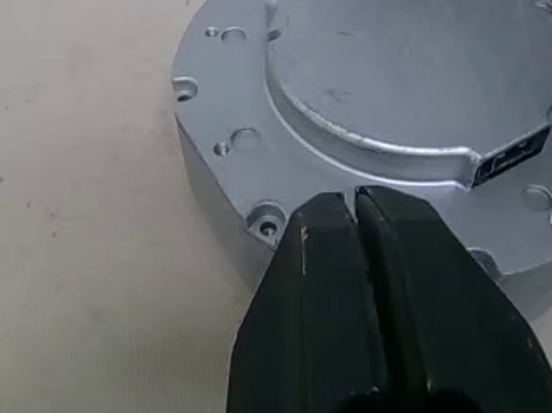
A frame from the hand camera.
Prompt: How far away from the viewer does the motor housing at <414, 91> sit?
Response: 0.122 metres

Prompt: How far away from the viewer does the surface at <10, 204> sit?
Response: 0.140 metres

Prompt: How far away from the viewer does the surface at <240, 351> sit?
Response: 0.069 metres

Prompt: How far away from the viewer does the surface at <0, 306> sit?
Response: 0.128 metres

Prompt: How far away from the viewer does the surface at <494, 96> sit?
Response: 0.122 metres

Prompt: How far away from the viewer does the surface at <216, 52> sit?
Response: 0.128 metres

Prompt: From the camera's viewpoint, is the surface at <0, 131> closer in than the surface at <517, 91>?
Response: No

